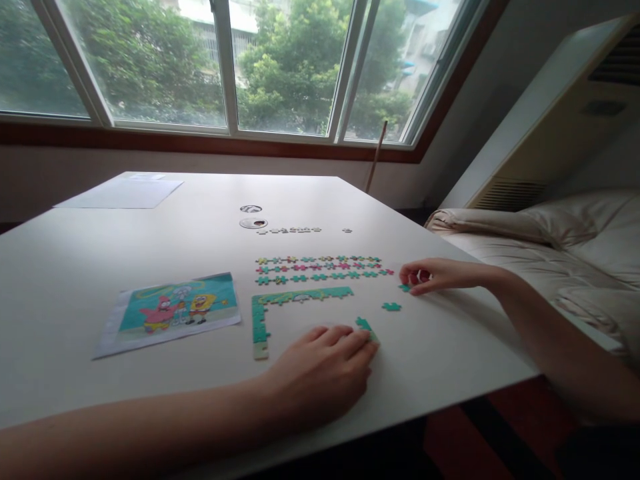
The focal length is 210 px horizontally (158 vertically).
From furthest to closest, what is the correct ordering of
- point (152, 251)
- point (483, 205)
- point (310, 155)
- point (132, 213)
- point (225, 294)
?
point (483, 205) > point (310, 155) > point (152, 251) > point (132, 213) > point (225, 294)

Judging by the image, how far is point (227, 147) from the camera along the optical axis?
4.214 ft

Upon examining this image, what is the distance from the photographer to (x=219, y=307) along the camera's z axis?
26.8 centimetres

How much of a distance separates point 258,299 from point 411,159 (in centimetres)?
214.1

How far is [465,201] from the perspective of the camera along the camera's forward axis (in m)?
1.731

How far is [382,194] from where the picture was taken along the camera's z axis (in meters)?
2.030

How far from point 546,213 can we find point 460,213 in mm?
593

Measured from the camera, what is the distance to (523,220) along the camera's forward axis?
5.024ft

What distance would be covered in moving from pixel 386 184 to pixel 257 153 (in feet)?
3.986

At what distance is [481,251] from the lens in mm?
1292

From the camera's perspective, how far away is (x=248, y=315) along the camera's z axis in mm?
264

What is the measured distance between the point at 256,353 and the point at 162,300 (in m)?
0.161

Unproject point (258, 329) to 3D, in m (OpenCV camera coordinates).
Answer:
(-0.077, 0.146, 0.250)

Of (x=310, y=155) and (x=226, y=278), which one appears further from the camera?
(x=310, y=155)

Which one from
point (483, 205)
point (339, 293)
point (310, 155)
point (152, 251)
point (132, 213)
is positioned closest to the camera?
point (339, 293)

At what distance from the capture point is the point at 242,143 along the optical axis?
1.301m

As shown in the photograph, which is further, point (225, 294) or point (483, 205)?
point (483, 205)

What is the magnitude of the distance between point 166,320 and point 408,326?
12.25 inches

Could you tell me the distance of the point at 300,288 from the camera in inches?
12.52

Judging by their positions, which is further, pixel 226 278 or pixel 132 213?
pixel 132 213

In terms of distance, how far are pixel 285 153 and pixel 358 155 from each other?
58.7 cm

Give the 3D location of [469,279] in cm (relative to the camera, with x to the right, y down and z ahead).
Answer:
(19.7, 6.9, 29.8)

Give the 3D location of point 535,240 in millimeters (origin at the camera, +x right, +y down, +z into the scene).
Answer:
(1389, 2, 1485)
